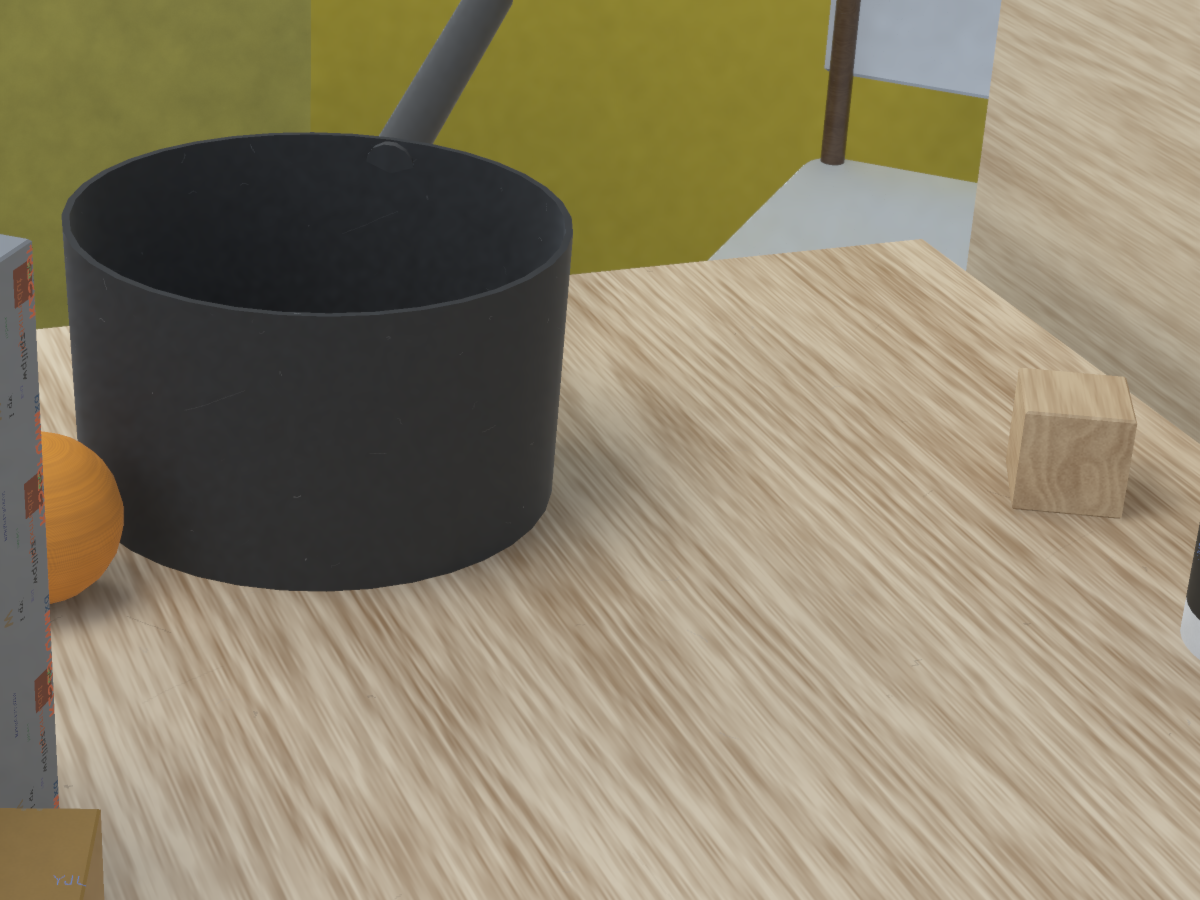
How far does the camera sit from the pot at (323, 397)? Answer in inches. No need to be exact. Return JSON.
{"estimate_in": 36}
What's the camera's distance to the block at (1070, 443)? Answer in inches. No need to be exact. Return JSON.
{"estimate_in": 40}
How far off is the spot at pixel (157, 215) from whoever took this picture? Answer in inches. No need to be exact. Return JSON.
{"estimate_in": 41}
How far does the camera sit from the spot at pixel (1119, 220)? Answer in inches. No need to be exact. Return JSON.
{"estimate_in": 47}
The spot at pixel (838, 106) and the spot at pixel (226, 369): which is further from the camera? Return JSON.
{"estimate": "spot at pixel (838, 106)"}
